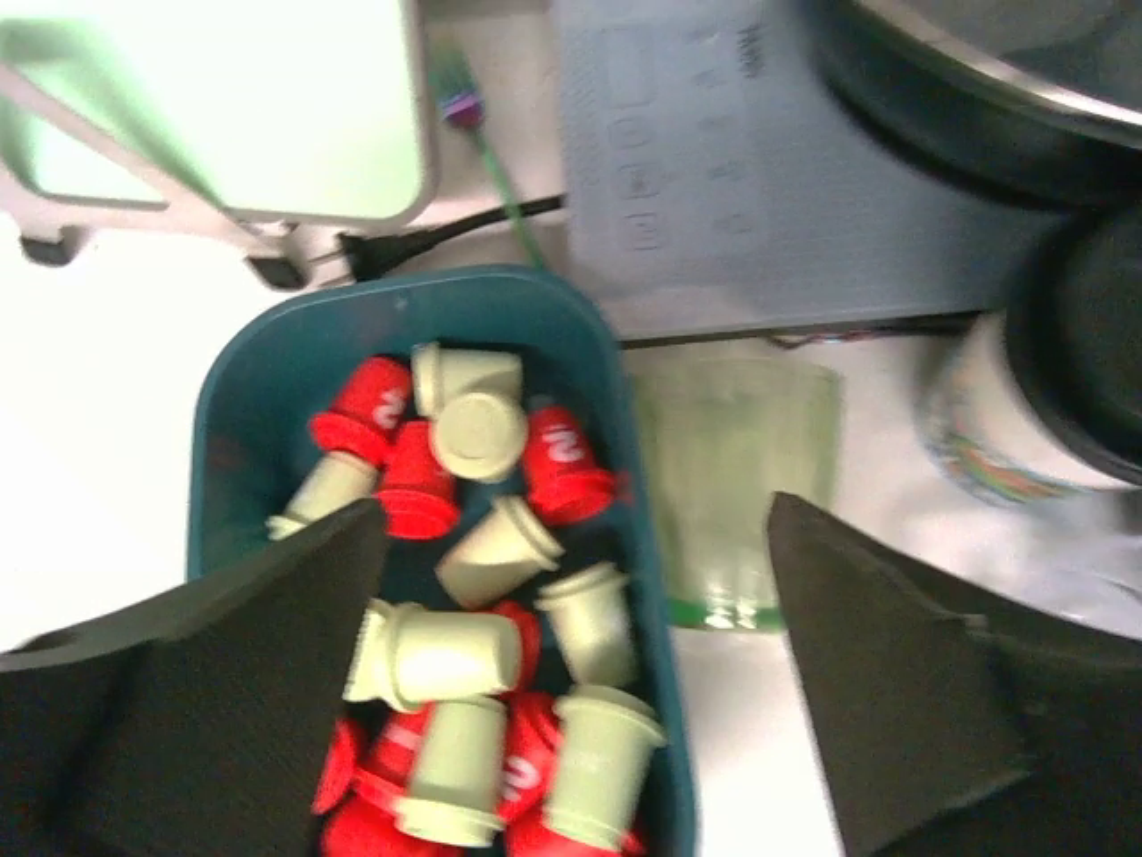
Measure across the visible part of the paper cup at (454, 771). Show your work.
Actual size: about 2.9 cm
Opposite edges: (414, 770), (499, 773)
Apparent size = sqrt((499 - 414)^2 + (773 - 770)^2) = 85 px
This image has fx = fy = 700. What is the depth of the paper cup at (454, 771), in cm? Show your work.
Distance from the camera = focal length * actual size / apparent size = 700 * 2.9 / 85 = 23.9 cm
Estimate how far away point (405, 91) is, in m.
0.261
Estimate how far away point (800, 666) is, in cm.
13.0
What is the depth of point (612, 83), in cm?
31.3
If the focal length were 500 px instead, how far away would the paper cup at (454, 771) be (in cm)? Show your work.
Distance from the camera = focal length * actual size / apparent size = 500 * 2.9 / 85 = 17.1 cm
